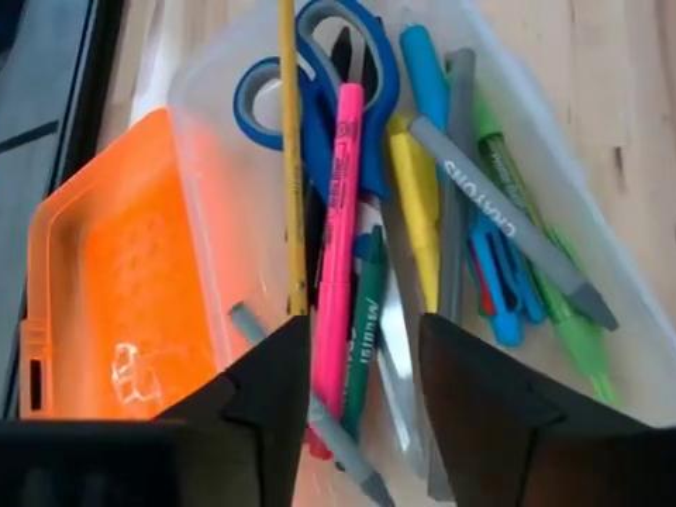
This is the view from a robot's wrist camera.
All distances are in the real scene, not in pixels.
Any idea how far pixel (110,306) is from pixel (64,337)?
3.1 centimeters

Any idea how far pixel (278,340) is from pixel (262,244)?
12.7 centimeters

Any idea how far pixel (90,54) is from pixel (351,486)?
34.1 centimeters

